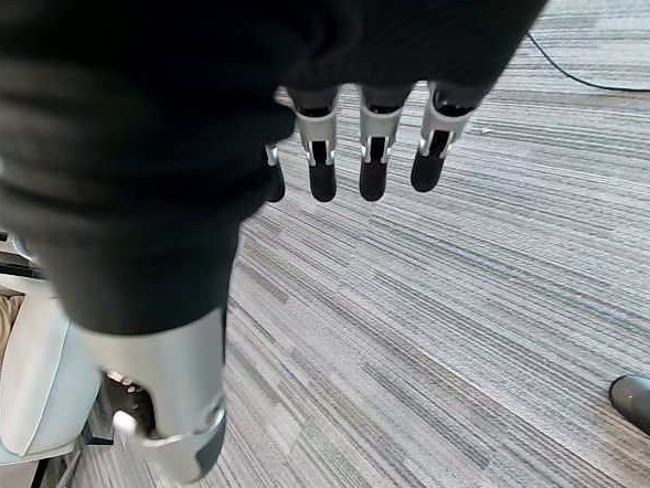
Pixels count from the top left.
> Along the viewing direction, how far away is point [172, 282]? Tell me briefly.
Somewhere near 5 cm.
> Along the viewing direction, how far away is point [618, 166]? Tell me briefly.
Somewhere near 55 cm.
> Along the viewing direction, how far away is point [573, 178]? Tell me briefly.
Somewhere near 59 cm.
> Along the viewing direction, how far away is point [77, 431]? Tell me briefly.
Somewhere near 124 cm.
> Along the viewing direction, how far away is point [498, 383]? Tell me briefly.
Somewhere near 56 cm.
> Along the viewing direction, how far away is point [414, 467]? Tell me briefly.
Somewhere near 60 cm.
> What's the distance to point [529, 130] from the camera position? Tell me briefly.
Its depth is about 65 cm.
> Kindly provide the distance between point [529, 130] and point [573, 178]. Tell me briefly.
It's about 12 cm.
